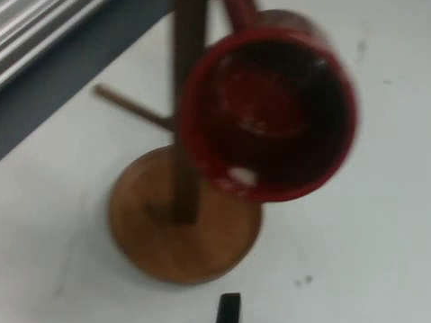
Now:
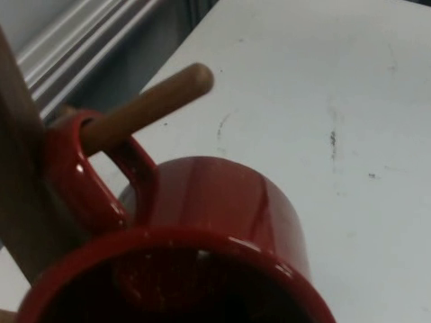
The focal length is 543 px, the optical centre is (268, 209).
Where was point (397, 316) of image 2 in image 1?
[379, 181]
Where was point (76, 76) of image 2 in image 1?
out of view
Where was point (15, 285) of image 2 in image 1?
[93, 110]
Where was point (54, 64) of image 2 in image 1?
out of view
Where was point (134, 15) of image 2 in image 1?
out of view
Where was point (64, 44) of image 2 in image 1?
out of view
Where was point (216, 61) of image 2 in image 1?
out of view
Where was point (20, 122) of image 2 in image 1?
out of view
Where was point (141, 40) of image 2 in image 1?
out of view
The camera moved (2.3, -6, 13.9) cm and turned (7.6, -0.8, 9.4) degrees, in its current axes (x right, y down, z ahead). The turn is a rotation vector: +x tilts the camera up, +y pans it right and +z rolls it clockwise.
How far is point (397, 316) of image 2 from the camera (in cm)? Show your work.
In image 1: (379, 181)
Lens distortion: small
With the camera's turn undone = (379, 181) rotated by (-7.6, 0.8, -9.4) degrees = (387, 234)
Disparity in y = 234 − 316 = -82 px
Pixels from centre = 234 − 209 = 25 px
Depth = (focal length × move down − pixels from centre × move ahead) / disparity = (543 × (-6) − 25 × 13.9) / (-82) = (-3258 − 347.5) / (-82) = -3605.5 / (-82) = 44.0 cm
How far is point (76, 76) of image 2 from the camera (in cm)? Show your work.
In image 1: out of view, so can't triangulate
Depth ≈ 62.9 cm
